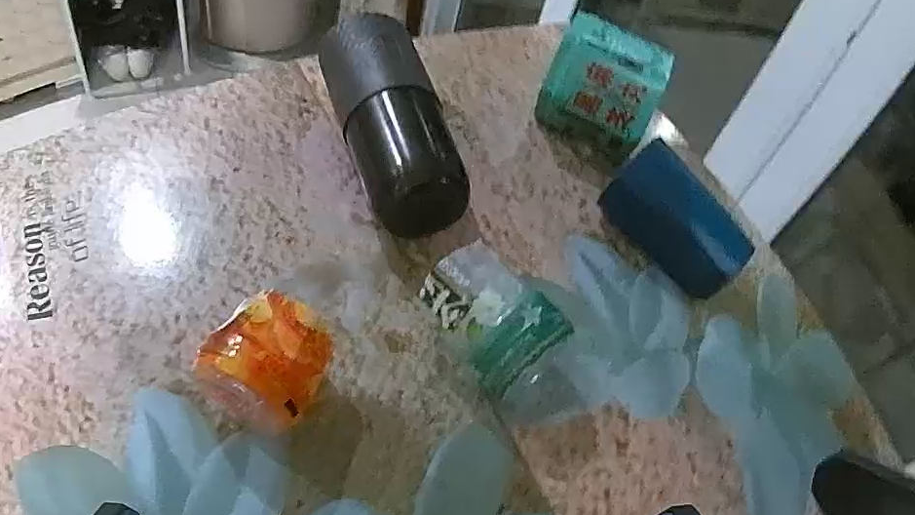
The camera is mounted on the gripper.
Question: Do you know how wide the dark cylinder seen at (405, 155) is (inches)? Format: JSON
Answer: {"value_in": 2.8}

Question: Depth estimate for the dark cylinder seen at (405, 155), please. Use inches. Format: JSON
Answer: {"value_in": 14.6}

